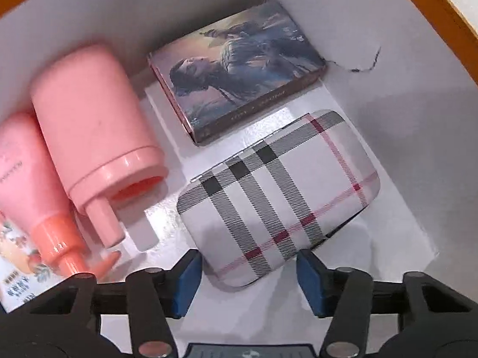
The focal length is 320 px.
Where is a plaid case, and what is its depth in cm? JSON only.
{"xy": [279, 195], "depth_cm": 15.5}
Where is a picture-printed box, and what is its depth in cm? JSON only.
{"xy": [238, 71], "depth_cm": 16.6}
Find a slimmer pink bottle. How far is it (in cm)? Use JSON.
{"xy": [22, 182], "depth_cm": 13.4}
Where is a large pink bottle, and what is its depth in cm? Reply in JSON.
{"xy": [99, 123], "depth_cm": 13.0}
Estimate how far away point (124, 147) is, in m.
0.13
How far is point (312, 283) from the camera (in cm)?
11.1
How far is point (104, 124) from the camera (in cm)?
13.1
